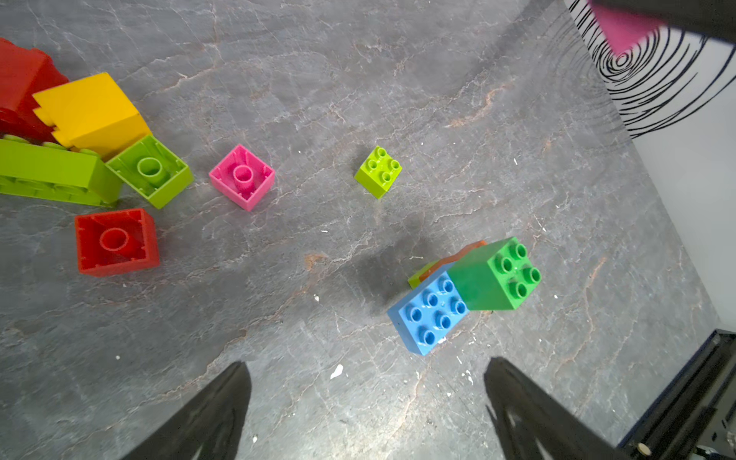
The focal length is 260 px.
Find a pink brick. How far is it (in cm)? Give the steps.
Location: (243, 178)
Opposite edges: (226, 196), (258, 157)
Size in the image = √((258 − 226)² + (196 − 157)²) = 50 px
Physical size ≈ 3.5 cm
Depth = focal length × physical size / size in the image = 260 × 3.5 / 50 = 18.2 cm
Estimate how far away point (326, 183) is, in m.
0.234
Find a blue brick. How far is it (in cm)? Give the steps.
Location: (425, 315)
Opposite edges: (401, 337), (457, 291)
Size in the image = √((457 − 401)² + (337 − 291)²) = 72 px
Physical size ≈ 5.0 cm
Depth = focal length × physical size / size in the image = 260 × 5.0 / 72 = 18.1 cm
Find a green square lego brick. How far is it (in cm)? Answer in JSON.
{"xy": [149, 168], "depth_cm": 17.3}
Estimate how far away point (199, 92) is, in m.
0.213
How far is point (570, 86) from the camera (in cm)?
44.7
